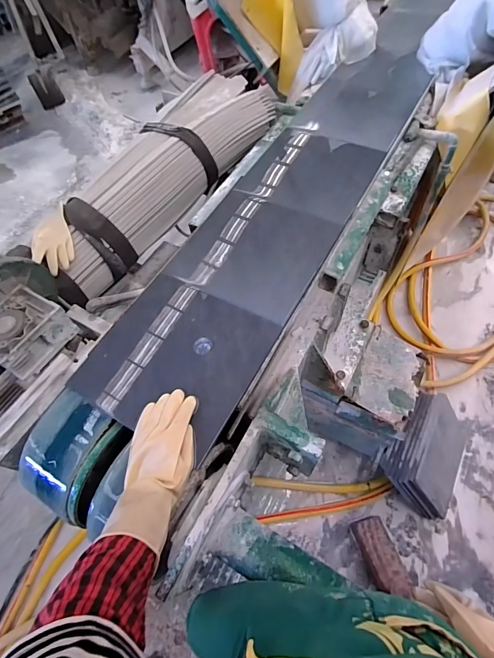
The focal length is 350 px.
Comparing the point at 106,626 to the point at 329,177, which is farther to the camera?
the point at 329,177

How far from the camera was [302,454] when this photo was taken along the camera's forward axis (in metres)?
0.633

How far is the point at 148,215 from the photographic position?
1.042 metres

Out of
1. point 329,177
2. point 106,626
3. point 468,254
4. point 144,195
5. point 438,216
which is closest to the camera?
point 106,626

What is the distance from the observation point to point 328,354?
1.044 metres

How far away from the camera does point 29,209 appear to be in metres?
1.989

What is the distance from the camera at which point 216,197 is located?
91.8cm

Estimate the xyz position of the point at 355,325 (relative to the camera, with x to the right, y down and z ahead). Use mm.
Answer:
(334, -10, 1092)

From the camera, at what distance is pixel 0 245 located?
72.13 inches

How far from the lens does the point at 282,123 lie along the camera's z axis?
115.7 cm

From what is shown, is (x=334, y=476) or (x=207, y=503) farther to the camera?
(x=334, y=476)

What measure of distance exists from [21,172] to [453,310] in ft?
8.069

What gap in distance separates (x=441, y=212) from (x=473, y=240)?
25.01 inches

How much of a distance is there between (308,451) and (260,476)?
27.57 inches

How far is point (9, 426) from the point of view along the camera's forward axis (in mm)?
661

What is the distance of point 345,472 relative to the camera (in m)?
1.253

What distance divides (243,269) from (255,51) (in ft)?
2.911

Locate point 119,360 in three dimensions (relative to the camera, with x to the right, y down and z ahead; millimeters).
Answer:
(-253, 62, 705)

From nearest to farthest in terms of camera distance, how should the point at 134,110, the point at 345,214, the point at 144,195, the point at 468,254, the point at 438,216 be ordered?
the point at 345,214, the point at 144,195, the point at 438,216, the point at 468,254, the point at 134,110

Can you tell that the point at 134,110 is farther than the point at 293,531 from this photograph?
Yes

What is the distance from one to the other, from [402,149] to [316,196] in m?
0.364

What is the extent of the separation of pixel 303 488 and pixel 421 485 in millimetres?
385

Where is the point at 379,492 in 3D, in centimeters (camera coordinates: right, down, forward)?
(45.1, 55.9, 120.9)
